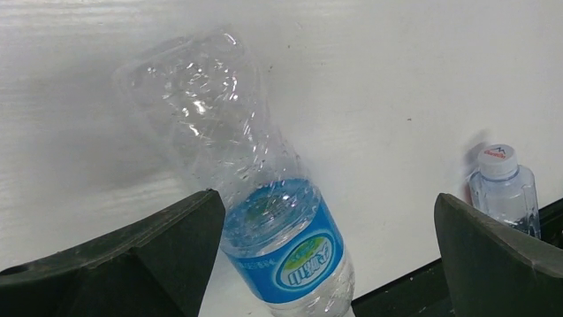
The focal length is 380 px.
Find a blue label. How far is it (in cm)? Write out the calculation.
Position in the image: (283, 274)
Edge pixels: (249, 286), (338, 231)
Size in pixels = √((338 - 249)² + (286 - 231)²) = 105 px
True size ≈ 5.7 cm
Depth = focal length × true size / size in pixels = 380 × 5.7 / 105 = 20.6 cm
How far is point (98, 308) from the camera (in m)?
0.075
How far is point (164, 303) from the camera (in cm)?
10.2
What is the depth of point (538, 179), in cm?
44.8
